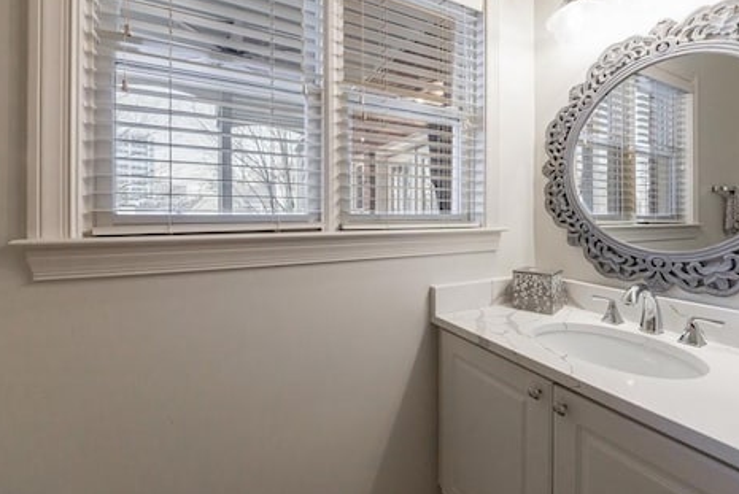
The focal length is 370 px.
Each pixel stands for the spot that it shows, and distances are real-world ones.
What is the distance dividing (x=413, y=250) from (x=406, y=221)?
4.5 inches

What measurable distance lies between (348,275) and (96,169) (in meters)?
0.75

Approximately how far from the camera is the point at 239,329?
113 centimetres

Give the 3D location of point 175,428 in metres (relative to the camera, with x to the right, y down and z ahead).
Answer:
(-0.52, 0.49, 1.09)

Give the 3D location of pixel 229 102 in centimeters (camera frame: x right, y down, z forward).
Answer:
(-41, -43, 108)

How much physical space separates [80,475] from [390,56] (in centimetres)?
151

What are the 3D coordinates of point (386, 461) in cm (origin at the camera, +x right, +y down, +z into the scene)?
(7, 76, 139)

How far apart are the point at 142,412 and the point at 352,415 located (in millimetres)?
617

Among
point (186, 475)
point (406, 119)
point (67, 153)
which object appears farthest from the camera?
point (406, 119)

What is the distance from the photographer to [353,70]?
4.02 ft

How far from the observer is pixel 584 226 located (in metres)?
1.41

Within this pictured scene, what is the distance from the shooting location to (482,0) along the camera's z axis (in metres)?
1.40

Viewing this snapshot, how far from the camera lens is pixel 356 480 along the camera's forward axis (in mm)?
1346

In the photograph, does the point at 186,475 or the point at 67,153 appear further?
the point at 186,475

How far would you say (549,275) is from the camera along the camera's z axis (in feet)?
4.66

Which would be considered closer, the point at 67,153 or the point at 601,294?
the point at 67,153

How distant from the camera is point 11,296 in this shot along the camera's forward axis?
909mm

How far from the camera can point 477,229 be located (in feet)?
4.82

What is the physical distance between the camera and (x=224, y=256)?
3.56 ft

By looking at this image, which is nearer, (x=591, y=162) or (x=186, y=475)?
(x=186, y=475)

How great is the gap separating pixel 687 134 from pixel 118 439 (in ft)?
6.23

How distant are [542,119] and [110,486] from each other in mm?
1918

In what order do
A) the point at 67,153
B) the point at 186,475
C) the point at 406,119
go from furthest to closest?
the point at 406,119, the point at 186,475, the point at 67,153
